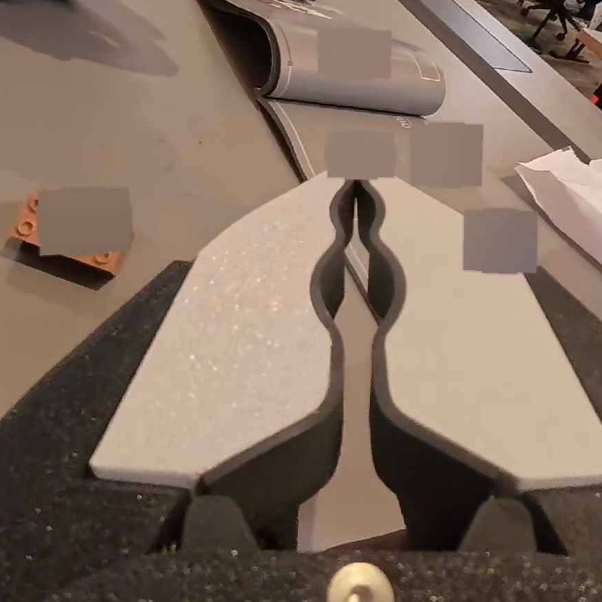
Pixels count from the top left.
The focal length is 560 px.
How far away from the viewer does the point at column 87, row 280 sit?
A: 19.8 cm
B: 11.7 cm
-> A: 19.8 cm
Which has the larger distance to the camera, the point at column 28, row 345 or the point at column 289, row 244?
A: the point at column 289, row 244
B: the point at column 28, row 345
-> B: the point at column 28, row 345
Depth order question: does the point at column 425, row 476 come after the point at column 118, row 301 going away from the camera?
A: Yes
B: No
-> B: No
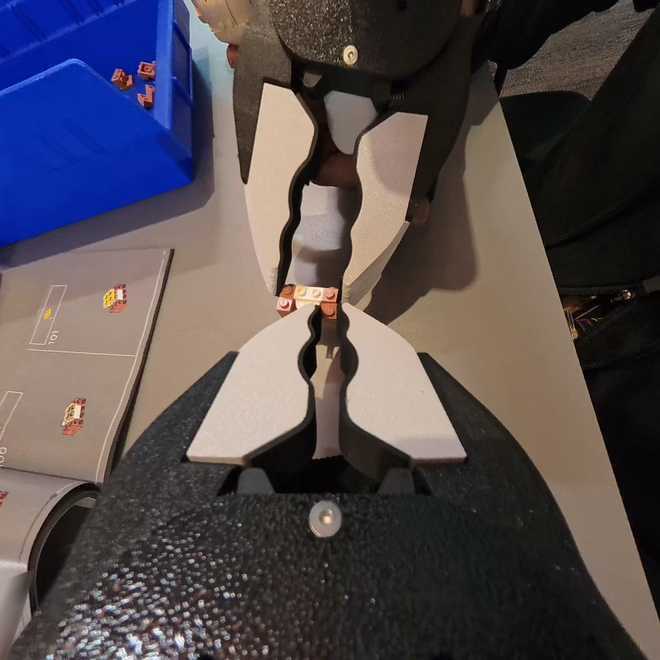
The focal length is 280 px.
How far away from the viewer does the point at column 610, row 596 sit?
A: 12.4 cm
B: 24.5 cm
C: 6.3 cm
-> A: 12.4 cm
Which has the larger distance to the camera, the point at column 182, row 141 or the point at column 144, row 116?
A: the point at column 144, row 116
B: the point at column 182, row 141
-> B: the point at column 182, row 141
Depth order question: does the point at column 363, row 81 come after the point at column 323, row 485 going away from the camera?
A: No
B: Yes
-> A: No
